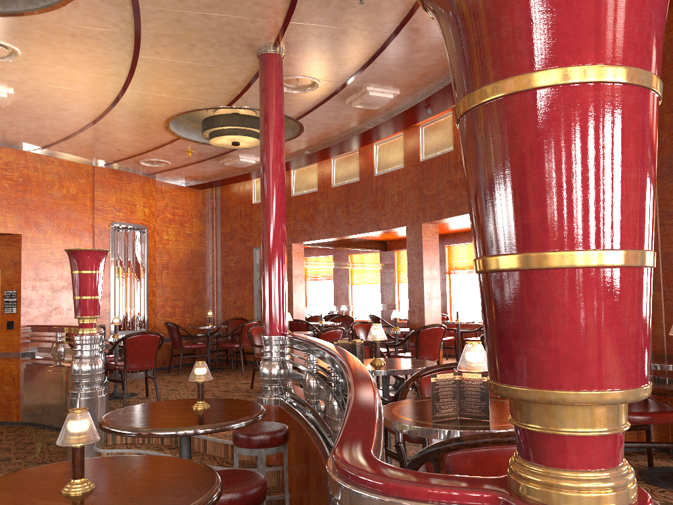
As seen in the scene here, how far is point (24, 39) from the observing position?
14.9 feet

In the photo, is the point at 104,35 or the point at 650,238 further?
the point at 104,35

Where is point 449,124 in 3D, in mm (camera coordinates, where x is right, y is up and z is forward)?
(1356, 1635, 7009)

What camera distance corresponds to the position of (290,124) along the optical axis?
24.4ft

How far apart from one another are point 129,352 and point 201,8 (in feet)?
12.5

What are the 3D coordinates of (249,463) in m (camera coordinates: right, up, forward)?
(-0.68, -1.58, 4.53)

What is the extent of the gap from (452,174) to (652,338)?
127 inches

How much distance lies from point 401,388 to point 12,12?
12.3 feet

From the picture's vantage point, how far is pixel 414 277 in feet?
24.6

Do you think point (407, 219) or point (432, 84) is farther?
point (407, 219)

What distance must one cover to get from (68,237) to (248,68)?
4426mm

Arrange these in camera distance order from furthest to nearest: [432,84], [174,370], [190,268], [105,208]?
[190,268]
[174,370]
[105,208]
[432,84]

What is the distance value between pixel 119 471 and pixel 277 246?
9.14ft

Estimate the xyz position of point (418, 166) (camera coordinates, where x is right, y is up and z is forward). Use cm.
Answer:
(106, 121, 746)

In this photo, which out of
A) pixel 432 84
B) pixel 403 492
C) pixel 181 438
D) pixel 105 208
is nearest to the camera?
pixel 403 492

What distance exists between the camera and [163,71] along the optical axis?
17.2 ft

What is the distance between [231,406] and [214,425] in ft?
1.53

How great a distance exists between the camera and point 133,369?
642 cm

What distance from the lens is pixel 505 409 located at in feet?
7.06

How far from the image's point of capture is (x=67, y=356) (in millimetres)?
8074

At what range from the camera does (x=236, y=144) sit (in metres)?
7.05

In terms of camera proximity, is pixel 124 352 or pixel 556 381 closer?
pixel 556 381

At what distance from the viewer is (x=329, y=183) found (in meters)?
9.09
